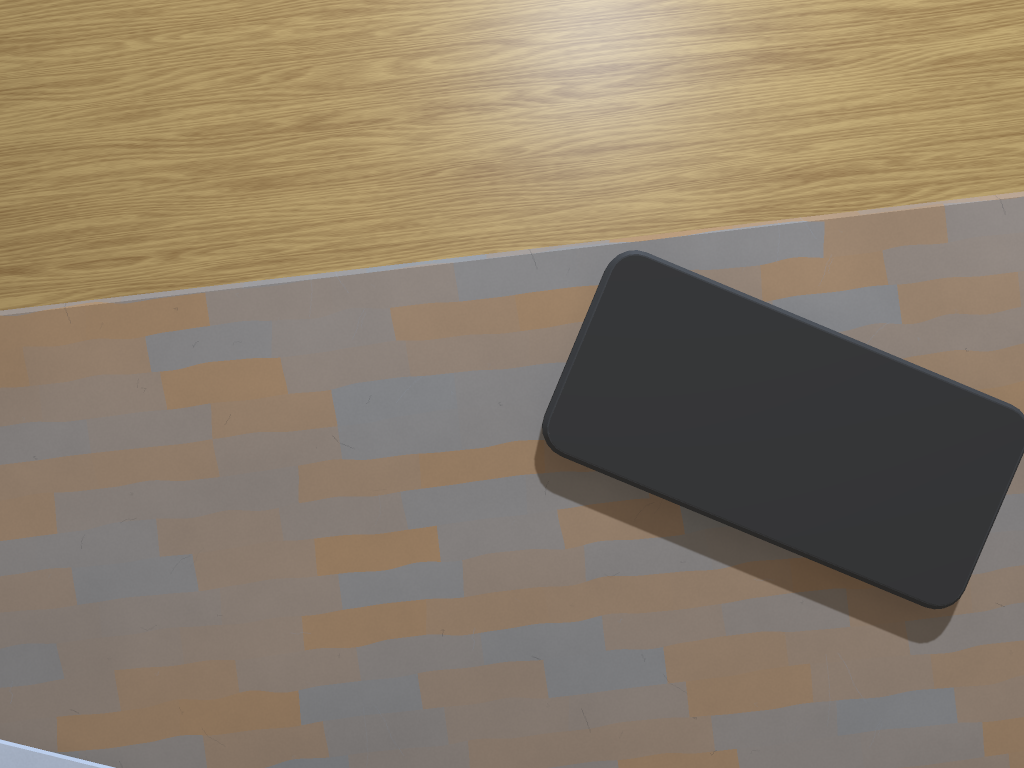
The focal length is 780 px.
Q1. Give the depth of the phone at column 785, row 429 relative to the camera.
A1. It's about 26.1cm away.

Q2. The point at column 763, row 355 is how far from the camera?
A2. The point at column 763, row 355 sits about 26.1cm away.

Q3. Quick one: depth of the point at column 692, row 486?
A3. The point at column 692, row 486 sits about 26.1cm away.

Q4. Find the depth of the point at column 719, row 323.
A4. Looks like 26.0cm.

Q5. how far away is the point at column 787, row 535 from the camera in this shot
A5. I'd say 26.2cm.

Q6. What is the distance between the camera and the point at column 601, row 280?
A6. The camera is 26.2cm from the point at column 601, row 280.

